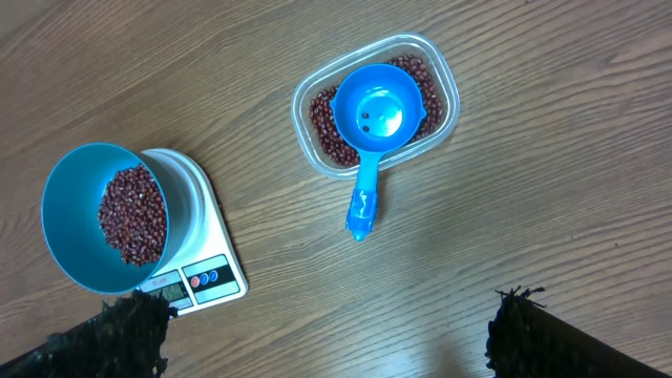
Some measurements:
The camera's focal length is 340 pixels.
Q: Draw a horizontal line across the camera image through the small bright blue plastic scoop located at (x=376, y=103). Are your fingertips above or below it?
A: below
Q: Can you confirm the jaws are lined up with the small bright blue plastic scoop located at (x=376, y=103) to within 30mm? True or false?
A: false
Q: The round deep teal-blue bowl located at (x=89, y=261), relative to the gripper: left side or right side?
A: left
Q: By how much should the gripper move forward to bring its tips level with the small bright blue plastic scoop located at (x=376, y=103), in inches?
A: roughly 12.0in
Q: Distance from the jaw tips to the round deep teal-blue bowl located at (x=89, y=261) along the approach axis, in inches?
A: roughly 10.2in
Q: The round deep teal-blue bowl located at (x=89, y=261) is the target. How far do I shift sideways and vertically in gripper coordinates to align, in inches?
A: left: 11.6in, down: 7.1in
